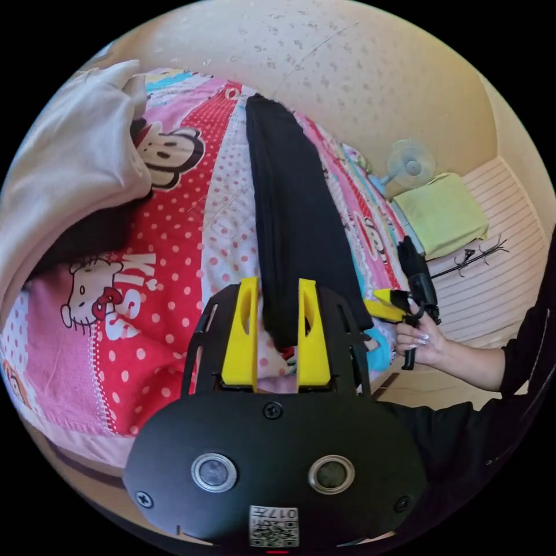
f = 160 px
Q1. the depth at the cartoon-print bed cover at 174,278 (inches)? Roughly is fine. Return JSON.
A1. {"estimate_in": 6}

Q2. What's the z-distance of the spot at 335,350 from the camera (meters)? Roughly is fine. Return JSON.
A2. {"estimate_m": 0.07}

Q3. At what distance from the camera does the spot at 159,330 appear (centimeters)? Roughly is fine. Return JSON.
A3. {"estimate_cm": 13}

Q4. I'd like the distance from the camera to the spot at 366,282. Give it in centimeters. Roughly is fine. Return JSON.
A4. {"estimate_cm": 35}

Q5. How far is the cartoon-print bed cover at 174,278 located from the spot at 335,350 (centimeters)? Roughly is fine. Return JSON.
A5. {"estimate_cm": 17}

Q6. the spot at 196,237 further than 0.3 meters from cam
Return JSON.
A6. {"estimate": false}

